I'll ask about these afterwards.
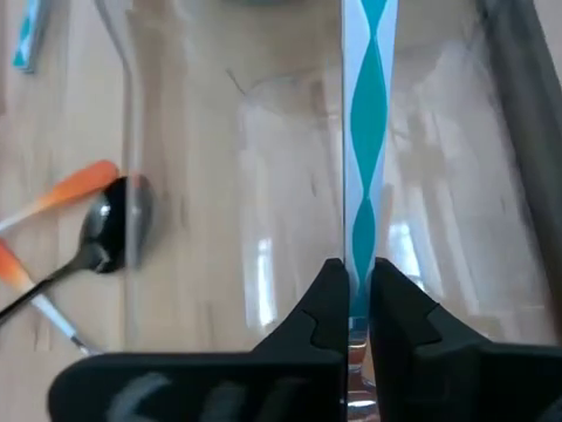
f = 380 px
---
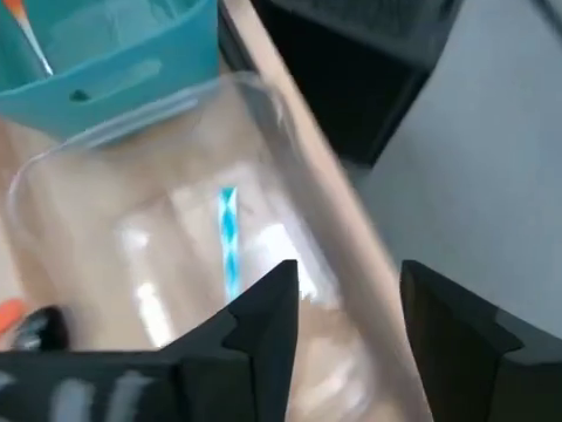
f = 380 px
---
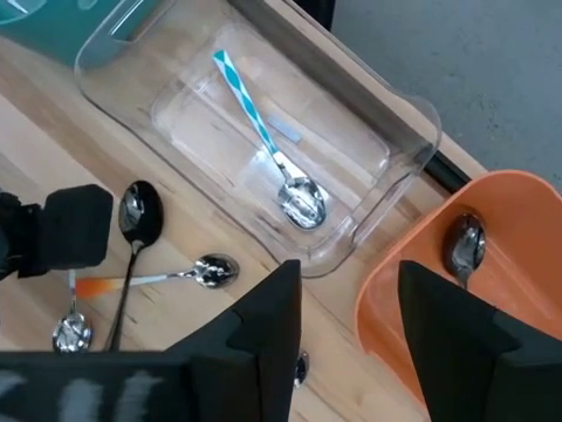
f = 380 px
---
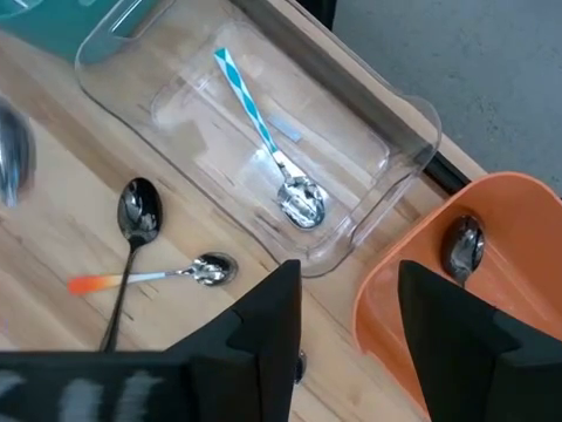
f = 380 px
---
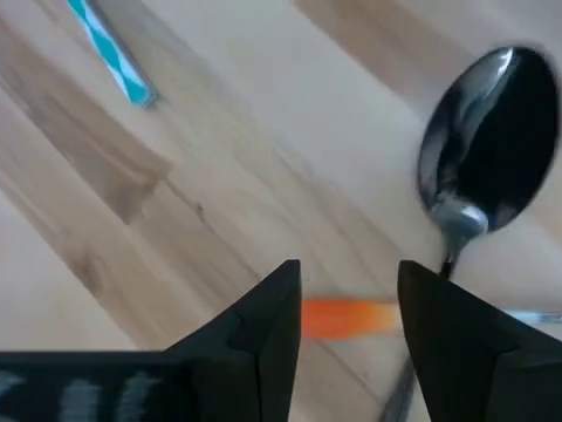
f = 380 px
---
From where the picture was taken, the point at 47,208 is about 21.2 centimeters away.
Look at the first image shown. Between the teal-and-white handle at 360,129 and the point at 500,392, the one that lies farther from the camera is the teal-and-white handle at 360,129.
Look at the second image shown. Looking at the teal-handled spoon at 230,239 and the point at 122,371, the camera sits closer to the point at 122,371.
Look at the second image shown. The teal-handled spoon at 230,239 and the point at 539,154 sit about 127.8 centimeters from each other.
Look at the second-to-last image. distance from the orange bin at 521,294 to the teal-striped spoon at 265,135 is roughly 30.9 centimeters
